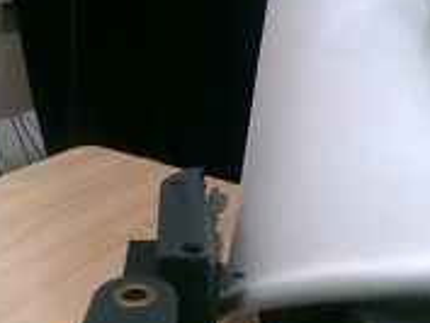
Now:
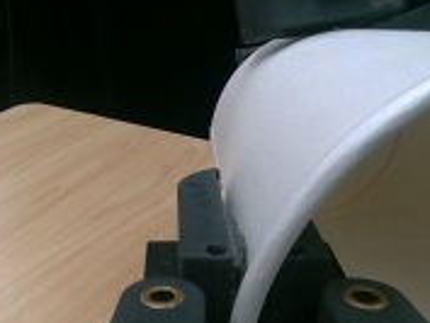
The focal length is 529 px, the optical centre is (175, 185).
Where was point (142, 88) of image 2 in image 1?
[199, 135]
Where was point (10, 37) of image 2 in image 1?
[74, 80]
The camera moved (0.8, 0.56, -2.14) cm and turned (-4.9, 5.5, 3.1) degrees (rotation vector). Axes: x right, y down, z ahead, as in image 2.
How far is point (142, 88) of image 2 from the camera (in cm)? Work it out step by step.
Same point in image 1: (199, 135)
Lens distortion: small
Corrected for the turn = (199, 135) rotated by (4.9, -5.5, -3.1) degrees = (144, 89)
Parallax in x = 144 - 142 = 2 px, too small to triangulate
Depth ≈ 131.8 cm
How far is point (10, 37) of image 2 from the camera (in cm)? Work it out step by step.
Same point in image 1: (74, 80)
Lens distortion: small
Corrected for the turn = (74, 80) rotated by (4.9, -5.5, -3.1) degrees = (10, 36)
Parallax in y = 36 - 37 = -1 px, too small to triangulate
Depth ≈ 138.5 cm
